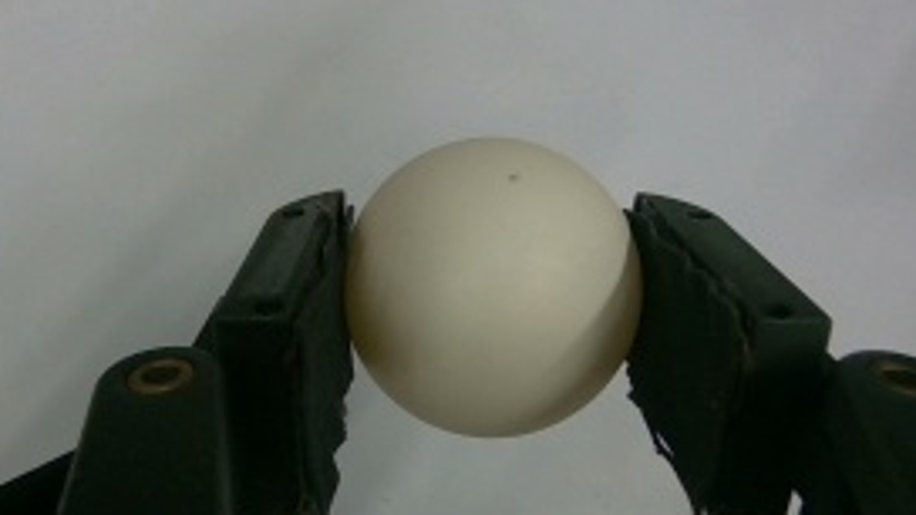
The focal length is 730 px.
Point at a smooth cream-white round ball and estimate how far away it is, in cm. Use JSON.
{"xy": [493, 264], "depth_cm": 7.8}
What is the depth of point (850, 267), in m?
0.20
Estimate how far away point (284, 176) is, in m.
0.20
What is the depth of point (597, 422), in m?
0.18
